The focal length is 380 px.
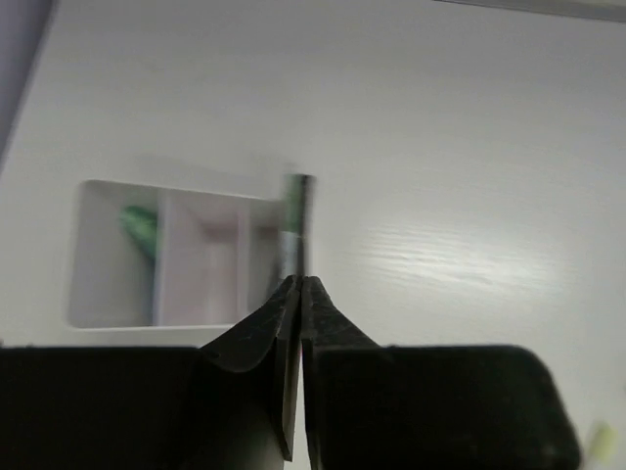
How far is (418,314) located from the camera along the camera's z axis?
34.7 centimetres

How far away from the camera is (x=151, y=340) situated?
1.120 feet

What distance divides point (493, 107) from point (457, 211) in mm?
121

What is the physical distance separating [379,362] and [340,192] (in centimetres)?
34.4

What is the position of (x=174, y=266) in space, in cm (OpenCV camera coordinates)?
(-9.7, 1.8, 26.3)

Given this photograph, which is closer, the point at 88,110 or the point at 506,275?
the point at 506,275

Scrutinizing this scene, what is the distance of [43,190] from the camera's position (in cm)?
37.1

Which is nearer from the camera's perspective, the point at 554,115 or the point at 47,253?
the point at 47,253

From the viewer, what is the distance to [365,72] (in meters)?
0.399

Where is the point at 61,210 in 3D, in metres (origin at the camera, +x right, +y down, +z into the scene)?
(-0.247, -0.029, 0.367)

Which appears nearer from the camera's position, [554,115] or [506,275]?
[506,275]

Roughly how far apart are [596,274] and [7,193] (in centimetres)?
57.0

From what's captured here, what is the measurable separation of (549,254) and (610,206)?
8.2 cm

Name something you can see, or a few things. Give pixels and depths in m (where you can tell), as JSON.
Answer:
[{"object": "thin dark pen", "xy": [302, 210]}, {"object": "white compartment tray", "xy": [118, 294], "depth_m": 0.251}]

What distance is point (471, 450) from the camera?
2.9 cm

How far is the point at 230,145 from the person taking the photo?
0.382 m

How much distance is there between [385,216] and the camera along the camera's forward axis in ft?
1.202

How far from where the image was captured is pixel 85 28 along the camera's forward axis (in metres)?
0.410
